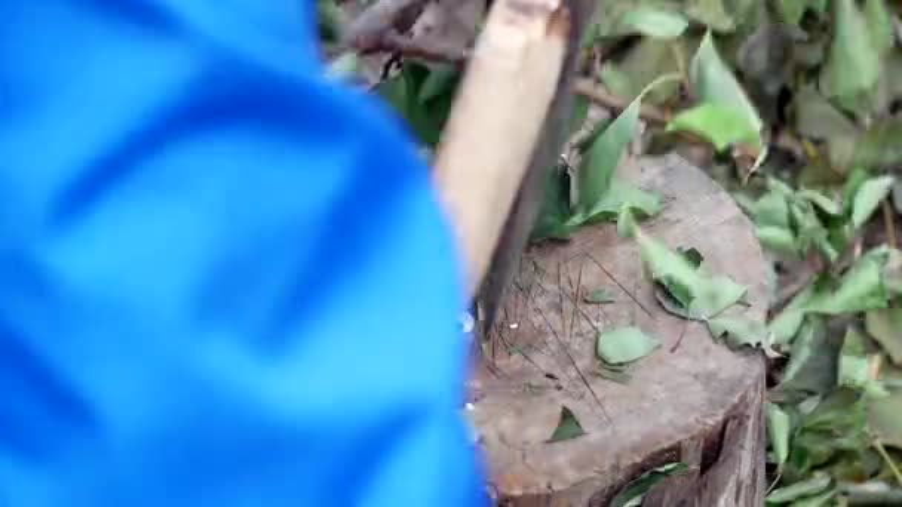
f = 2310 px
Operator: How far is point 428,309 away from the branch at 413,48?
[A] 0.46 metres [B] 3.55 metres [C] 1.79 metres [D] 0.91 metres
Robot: [D]
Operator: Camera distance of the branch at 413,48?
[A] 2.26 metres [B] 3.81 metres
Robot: [A]
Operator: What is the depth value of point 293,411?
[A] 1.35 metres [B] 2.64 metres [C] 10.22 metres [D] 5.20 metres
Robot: [A]
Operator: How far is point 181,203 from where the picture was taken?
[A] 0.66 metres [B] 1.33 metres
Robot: [B]
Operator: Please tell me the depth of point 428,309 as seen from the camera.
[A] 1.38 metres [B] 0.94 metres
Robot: [A]
